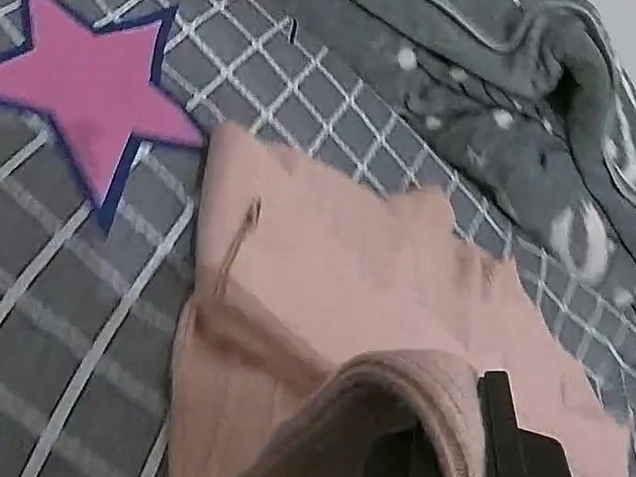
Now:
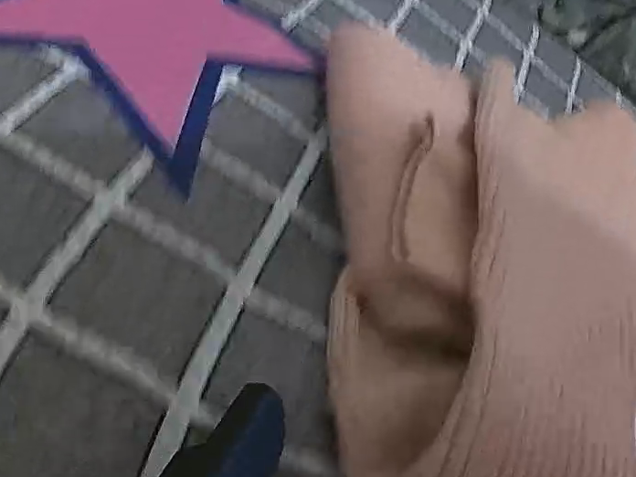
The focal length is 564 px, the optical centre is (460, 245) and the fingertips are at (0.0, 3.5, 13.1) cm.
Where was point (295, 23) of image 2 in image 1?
[197, 104]
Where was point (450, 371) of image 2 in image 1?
[260, 381]
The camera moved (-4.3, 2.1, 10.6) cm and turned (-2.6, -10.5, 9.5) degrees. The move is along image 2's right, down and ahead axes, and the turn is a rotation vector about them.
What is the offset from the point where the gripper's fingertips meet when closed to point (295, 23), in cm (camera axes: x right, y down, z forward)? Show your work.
Match in image 1: (197, 104)
Lens distortion: large, but it mostly cancels out here
With the camera's turn undone = (197, 104) rotated by (2.6, 10.5, -9.5) degrees = (292, 122)
Shift in y = 122 - 23 = 99 px
Pixels from centre = 122 - 245 = -123 px
Depth = (focal length · move down - pixels from centre · move ahead) / shift = (564 · 2.1 - (-123) · 10.6) / 99 = (1184.4 - (-1303.8)) / 99 = 2488.2 / 99 = 25.1 cm
Right of the camera ≈ -8.1 cm
Down from the camera ≈ -10.9 cm
From the fingertips = (right, down, depth) - fingertips = (-8.1, -10.9, 25.1) - (0.0, 3.5, 13.1) = (-8.1, -14.4, 12.0) cm
Would the fingertips close on that exact spot? no
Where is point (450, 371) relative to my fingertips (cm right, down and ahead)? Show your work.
Match in image 1: (260, 381)
Lens distortion: too large to triangulate
Depth by eye ≈ 14.3 cm
Right of the camera = (x - centre x) · depth / focal length = (450 - 460) · 14.3 / 564 = -0.3 cm
Down from the camera = (y - centre y) · depth / focal length = (371 - 245) · 14.3 / 564 = 3.2 cm
From the fingertips = (right, down, depth) - fingertips = (-0.3, 3.2, 14.3) - (0.0, 3.5, 13.1) = (-0.3, -0.3, 1.2) cm
Would the fingertips close on that exact spot? maybe
